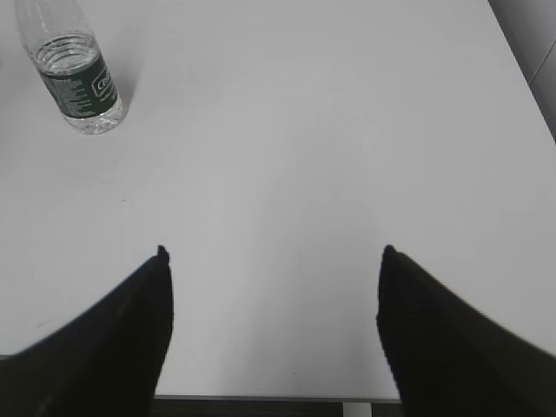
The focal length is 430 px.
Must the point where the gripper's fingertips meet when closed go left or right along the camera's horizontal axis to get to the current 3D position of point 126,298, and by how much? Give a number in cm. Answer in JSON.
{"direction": "left", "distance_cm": 3.2}

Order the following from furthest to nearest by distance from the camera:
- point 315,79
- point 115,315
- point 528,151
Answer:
1. point 315,79
2. point 528,151
3. point 115,315

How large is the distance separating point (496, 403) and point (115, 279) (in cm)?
33.8

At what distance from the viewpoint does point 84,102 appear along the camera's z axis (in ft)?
1.34

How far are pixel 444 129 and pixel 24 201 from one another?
1.389 feet

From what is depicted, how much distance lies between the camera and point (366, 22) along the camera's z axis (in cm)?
57.2

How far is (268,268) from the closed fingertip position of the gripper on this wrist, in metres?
0.24

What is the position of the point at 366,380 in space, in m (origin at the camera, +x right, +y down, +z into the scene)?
(0.063, 0.136, 0.311)

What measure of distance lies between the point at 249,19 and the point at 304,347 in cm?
43.2

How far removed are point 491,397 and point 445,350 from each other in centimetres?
1.7

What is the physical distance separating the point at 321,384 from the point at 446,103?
33.4 centimetres

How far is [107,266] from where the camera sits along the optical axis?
1.186 feet

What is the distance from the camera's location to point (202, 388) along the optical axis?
0.31 metres

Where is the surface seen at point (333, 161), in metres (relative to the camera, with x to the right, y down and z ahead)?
(0.054, -0.032, 0.431)

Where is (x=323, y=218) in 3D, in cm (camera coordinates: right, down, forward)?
(4.0, 2.4, 39.1)

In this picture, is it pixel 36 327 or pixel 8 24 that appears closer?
pixel 36 327

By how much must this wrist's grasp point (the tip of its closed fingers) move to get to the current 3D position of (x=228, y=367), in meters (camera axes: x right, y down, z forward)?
(-0.036, 0.103, 0.194)

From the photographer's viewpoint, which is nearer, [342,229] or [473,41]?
[342,229]

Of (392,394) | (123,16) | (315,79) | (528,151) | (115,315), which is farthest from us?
(123,16)

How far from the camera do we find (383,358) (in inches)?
12.60

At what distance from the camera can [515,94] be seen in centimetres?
49.2

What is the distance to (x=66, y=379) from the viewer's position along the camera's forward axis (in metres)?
0.07

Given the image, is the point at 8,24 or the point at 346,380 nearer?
the point at 346,380

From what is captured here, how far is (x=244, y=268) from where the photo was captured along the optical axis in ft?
1.18

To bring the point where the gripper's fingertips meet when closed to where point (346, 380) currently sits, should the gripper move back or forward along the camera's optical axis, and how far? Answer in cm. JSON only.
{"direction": "forward", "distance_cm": 19.0}

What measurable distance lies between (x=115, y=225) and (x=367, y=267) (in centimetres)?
22.6

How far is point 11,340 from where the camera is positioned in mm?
324
